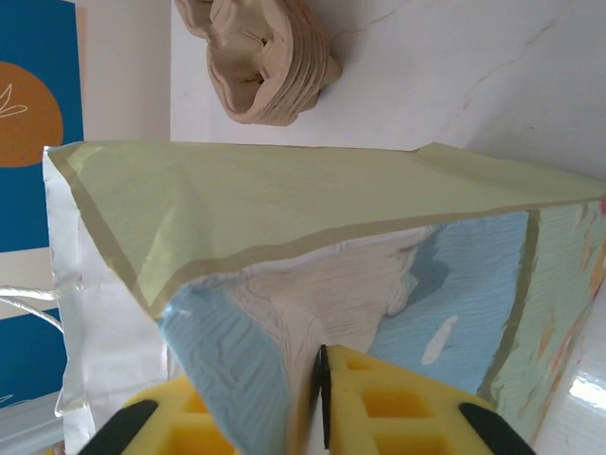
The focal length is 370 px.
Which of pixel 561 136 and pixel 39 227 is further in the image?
pixel 39 227

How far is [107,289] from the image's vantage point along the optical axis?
161 millimetres

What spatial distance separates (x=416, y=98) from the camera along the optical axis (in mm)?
303

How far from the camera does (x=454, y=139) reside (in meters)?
0.283

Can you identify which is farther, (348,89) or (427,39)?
(348,89)

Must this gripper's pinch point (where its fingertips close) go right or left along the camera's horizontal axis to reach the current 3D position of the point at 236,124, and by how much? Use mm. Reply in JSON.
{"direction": "left", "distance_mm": 91}

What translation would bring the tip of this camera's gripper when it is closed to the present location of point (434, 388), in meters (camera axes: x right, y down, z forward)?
(0.023, -0.004, -0.025)

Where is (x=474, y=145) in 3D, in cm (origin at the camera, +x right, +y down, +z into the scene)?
(12.7, -6.0, 27.1)

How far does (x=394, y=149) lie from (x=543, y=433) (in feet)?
0.784

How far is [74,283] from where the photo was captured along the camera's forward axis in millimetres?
155

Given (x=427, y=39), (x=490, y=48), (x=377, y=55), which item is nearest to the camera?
(x=490, y=48)

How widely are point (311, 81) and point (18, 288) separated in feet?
2.122

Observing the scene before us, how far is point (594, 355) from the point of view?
9.07 inches

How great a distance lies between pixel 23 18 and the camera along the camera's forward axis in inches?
22.48

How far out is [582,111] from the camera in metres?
0.221

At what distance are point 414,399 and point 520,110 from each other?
0.243 meters

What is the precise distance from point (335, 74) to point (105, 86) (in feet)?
1.682

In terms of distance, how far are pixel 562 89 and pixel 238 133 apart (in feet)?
1.239

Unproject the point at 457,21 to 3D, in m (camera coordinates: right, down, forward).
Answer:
(0.115, -0.151, 0.271)

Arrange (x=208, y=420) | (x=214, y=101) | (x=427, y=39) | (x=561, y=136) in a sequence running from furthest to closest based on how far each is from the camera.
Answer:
1. (x=214, y=101)
2. (x=427, y=39)
3. (x=561, y=136)
4. (x=208, y=420)

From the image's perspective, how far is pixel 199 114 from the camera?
1.927 ft

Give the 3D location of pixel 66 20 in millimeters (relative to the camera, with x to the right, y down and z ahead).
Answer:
(-386, -341, 607)

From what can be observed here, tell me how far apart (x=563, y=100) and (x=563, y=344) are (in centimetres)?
15.1

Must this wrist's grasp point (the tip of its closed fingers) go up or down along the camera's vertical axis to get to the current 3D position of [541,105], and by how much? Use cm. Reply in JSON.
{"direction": "up", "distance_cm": 11.2}

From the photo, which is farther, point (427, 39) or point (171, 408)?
point (427, 39)

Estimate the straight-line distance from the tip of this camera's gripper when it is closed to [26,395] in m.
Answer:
0.838

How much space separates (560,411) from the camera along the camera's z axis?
0.248m
